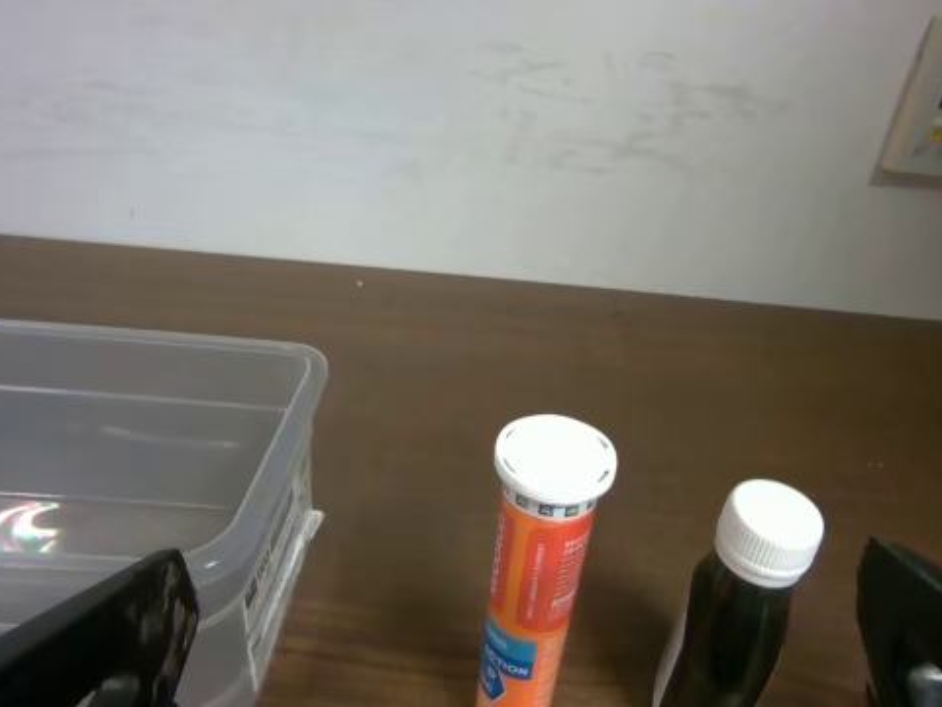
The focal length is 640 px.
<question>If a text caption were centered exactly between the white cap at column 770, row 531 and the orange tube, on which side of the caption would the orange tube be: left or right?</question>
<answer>left</answer>
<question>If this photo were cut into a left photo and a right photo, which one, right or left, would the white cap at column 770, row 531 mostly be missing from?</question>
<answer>left</answer>
